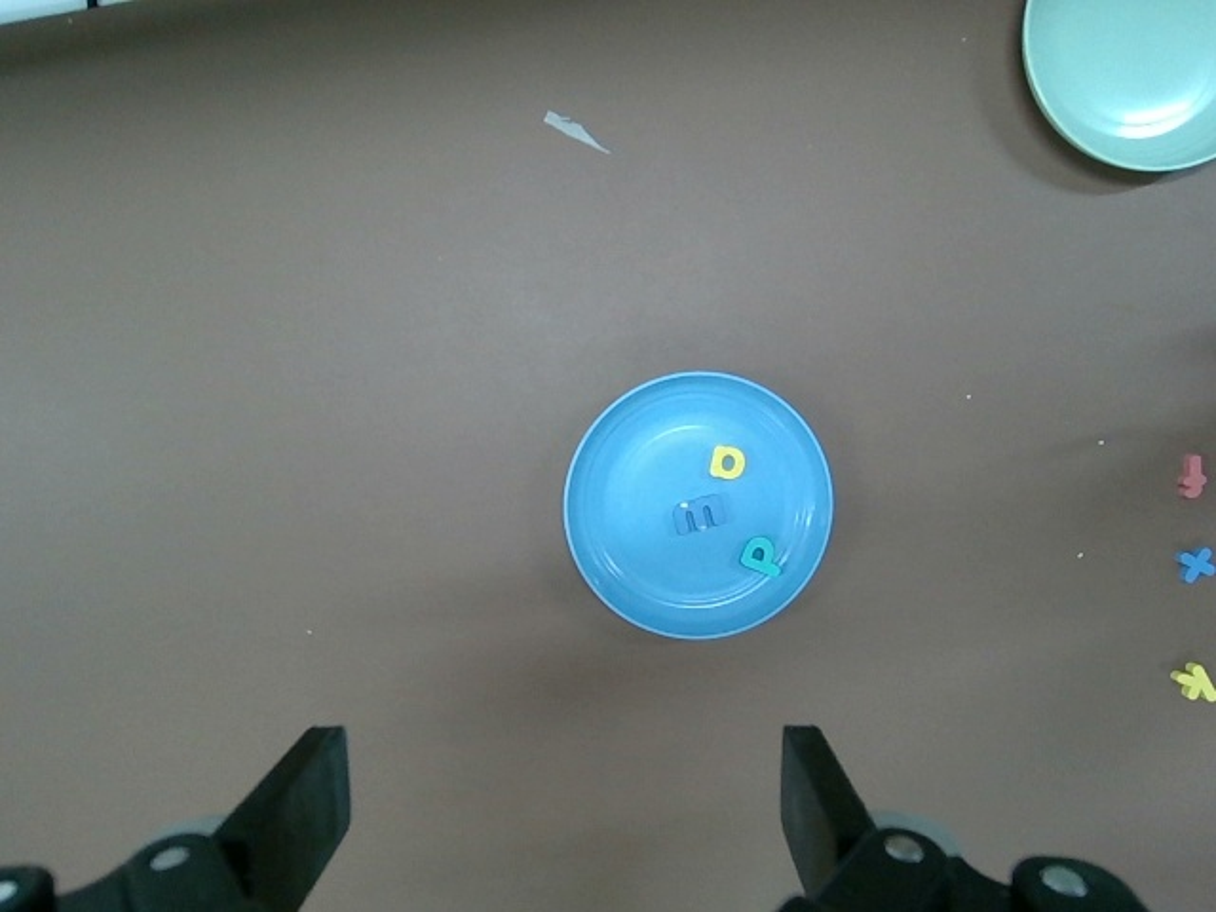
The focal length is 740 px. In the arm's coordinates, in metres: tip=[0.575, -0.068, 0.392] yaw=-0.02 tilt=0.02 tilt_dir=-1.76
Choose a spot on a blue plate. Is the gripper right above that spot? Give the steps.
Blue plate: at (698, 483)
Going straight down, the gripper lands at: (602, 493)
Offset right in the picture ~ 0.072 m
Offset up in the picture ~ 0.006 m
Picture right, in the arm's axes = (cos(yaw), sin(yaw)) = (cos(-0.02), sin(-0.02)) = (1.000, -0.020)
Picture up, in the arm's axes = (-sin(yaw), cos(yaw)) = (0.020, 1.000)
Move = offset right * picture right + offset up * picture up = 0.072 * (1.000, -0.020) + 0.006 * (0.020, 1.000) = (0.072, 0.005) m
Target = tip + move = (0.575, -0.068) + (0.072, 0.005) = (0.647, -0.063) m
Distance to move = sqrt(0.072**2 + 0.005**2) = 0.072 m
Lined up (within 0.02 m)? 0.072 >= 0.02, so no
